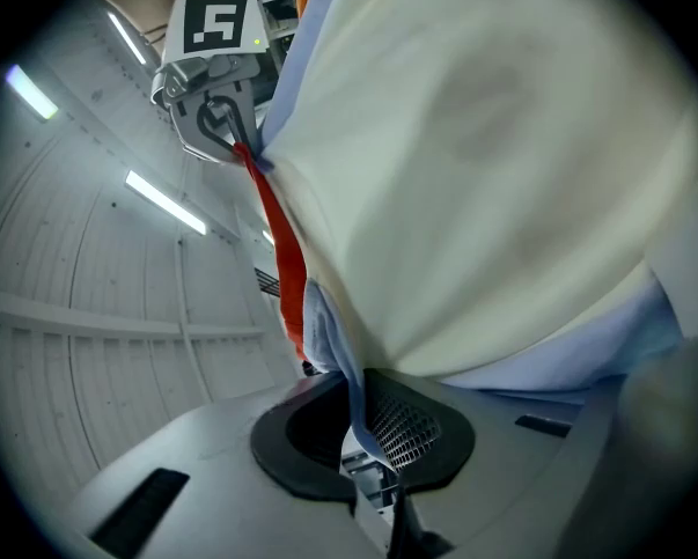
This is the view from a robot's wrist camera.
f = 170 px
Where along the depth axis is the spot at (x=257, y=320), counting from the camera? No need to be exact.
~2.86m
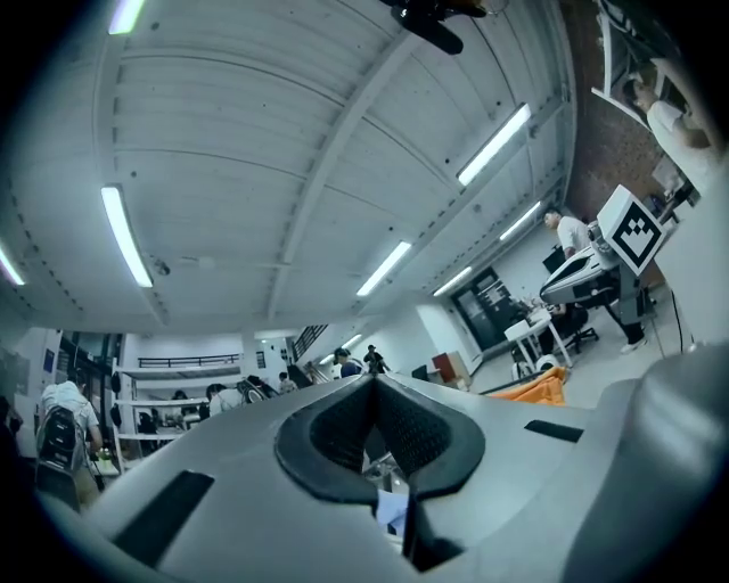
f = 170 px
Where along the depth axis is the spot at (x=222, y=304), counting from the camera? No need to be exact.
~2.29m
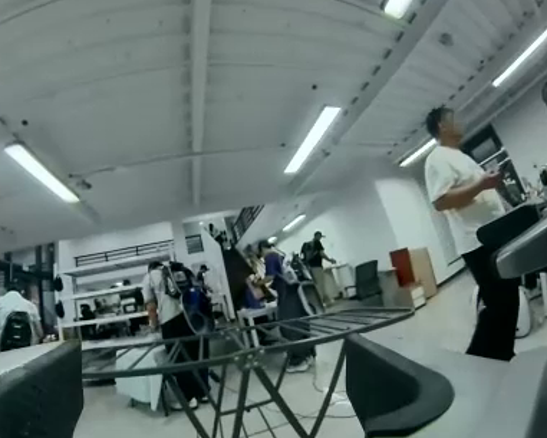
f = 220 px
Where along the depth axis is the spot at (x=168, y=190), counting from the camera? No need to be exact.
~3.22m
